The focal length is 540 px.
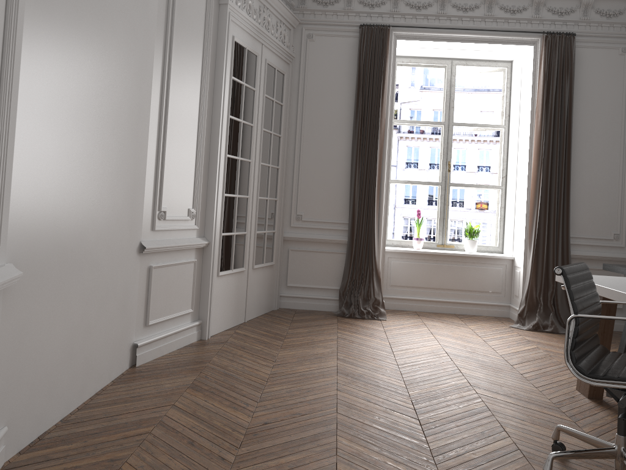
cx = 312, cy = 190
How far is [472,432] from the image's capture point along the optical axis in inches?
110

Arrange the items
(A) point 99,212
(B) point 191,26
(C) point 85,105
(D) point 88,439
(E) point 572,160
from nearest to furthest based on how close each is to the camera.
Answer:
(D) point 88,439, (C) point 85,105, (A) point 99,212, (B) point 191,26, (E) point 572,160

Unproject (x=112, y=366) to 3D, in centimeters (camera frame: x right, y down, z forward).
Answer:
(-120, 105, 323)

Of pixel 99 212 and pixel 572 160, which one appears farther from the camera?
pixel 572 160

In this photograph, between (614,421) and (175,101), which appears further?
(175,101)

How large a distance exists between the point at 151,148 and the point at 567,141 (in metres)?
4.30

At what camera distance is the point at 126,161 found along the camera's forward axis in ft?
10.7

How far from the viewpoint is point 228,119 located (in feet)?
14.9

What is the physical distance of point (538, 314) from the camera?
18.1 ft

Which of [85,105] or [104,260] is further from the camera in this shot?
[104,260]

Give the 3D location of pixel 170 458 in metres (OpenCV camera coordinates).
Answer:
(-0.61, 1.15, 2.32)

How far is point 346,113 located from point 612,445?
13.8 feet

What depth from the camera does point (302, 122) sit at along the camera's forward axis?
595 cm

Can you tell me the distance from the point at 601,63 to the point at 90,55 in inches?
209

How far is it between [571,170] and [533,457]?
3.99m

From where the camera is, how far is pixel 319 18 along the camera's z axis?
5.96 meters

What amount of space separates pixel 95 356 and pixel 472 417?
6.95ft

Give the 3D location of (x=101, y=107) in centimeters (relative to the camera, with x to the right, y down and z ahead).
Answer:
(-113, -45, 289)

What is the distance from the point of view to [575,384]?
12.2 feet

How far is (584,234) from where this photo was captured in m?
5.78

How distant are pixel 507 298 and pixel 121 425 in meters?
4.71

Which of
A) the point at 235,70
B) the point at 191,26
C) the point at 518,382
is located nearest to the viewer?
the point at 518,382

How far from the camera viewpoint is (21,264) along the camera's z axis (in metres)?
2.23
